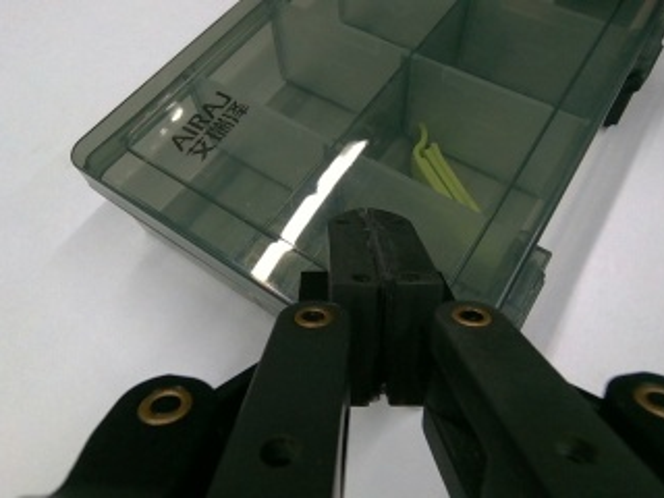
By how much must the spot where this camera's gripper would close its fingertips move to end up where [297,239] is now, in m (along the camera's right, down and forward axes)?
(-0.021, -0.009, 0.013)

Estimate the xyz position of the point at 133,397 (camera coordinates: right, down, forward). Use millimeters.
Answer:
(-27, 20, 62)

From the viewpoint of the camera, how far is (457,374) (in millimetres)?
67

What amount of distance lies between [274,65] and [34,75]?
0.416 feet

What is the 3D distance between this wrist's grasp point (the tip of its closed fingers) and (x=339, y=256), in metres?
0.023

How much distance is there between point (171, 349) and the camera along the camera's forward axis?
15.6cm

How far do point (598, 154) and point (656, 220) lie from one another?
0.035 metres

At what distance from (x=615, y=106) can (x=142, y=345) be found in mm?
202

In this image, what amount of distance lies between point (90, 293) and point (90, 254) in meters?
0.017

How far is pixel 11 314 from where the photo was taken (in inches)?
6.55

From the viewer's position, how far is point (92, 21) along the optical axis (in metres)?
0.244

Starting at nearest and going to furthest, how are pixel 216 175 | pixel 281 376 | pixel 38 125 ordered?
pixel 281 376 → pixel 216 175 → pixel 38 125

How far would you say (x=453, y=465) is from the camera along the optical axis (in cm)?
7.3

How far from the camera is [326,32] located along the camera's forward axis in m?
0.171

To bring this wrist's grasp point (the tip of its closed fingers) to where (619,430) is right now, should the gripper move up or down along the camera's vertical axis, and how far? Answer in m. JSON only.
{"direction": "down", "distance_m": 0.018}

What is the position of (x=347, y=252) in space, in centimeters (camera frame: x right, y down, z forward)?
(0.3, 0.1, 9.4)

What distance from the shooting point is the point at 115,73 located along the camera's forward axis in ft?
0.734

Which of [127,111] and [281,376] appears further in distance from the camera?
[127,111]

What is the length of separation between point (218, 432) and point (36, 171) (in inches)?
7.40

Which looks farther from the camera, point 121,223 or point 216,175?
point 121,223

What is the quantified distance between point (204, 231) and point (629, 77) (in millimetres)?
162

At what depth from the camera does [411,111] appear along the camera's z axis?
0.581ft

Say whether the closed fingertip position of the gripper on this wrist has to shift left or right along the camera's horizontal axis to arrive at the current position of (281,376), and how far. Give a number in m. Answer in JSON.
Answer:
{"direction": "left", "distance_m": 0.018}

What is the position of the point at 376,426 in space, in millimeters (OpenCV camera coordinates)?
(14, 55, 140)

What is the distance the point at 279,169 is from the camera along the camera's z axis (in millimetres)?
136

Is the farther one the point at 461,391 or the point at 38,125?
the point at 38,125

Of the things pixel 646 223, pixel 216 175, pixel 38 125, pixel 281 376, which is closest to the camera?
pixel 281 376
